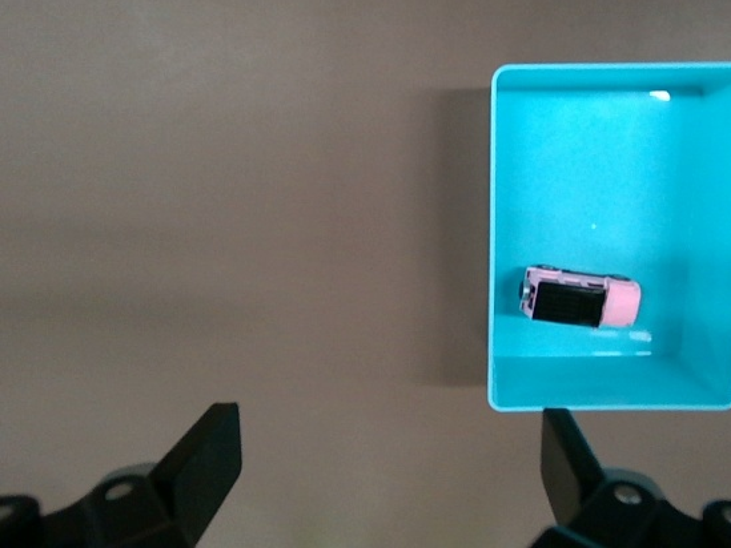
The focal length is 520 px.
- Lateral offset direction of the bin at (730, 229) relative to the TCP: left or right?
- Right
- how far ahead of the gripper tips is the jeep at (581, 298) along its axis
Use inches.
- Roughly 13.7 inches
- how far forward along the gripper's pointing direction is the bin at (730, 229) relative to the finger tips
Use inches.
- Roughly 12.6 inches
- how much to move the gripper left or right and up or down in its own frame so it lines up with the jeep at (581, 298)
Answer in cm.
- 16.6 centimetres to the right and 4.9 centimetres down
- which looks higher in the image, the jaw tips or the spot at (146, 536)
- The jaw tips
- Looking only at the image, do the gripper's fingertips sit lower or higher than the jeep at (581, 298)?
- Lower
